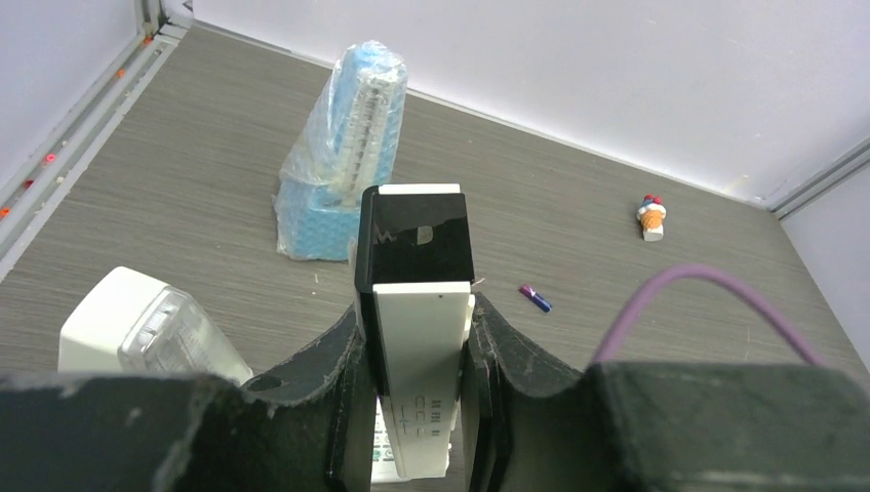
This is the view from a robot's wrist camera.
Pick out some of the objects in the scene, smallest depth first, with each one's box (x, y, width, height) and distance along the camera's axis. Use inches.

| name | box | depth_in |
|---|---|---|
| blue bubble wrapped object | [274, 41, 133, 219] | 15.0 |
| small figurine | [637, 195, 29, 47] | 26.8 |

